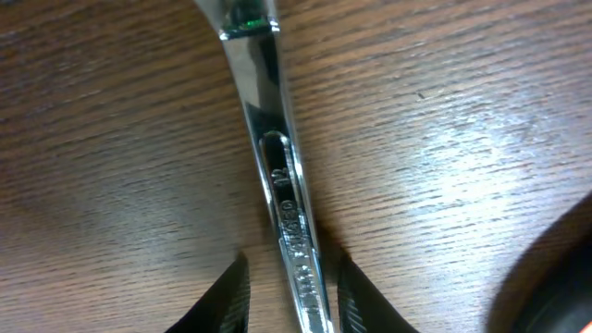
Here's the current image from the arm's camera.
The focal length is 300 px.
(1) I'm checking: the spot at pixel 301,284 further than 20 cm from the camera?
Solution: no
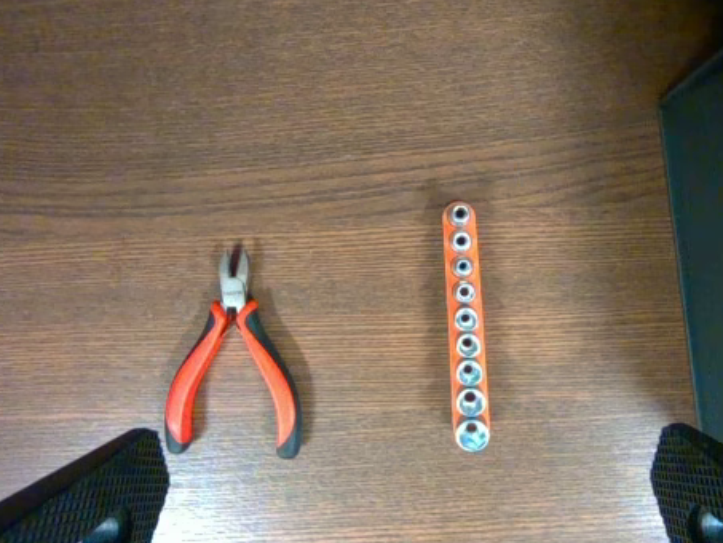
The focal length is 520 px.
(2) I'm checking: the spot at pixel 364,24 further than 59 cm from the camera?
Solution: no
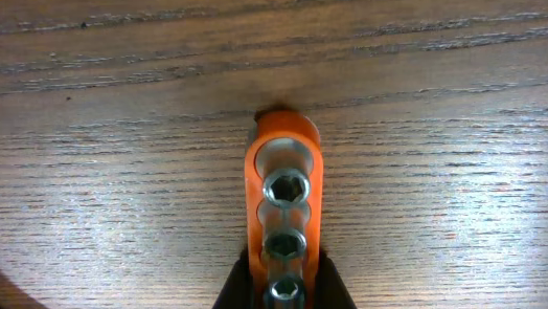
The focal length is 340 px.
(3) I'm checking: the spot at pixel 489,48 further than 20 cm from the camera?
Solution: no
